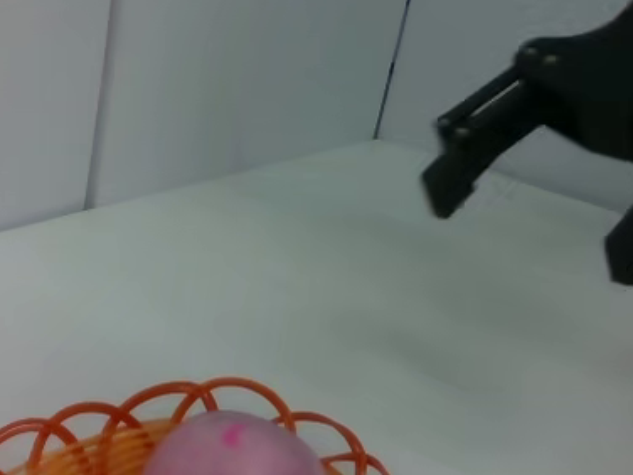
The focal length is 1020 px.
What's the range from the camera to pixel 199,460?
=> 31.2 centimetres.
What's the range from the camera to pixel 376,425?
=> 46.1 centimetres.
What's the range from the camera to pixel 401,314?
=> 58.6 centimetres.
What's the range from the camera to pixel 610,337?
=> 61.5 centimetres.
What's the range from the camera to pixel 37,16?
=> 54.9 centimetres.
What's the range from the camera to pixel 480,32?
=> 90.0 centimetres.
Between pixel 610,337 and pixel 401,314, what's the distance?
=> 12.6 centimetres.
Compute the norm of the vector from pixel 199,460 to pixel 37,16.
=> 32.4 centimetres.
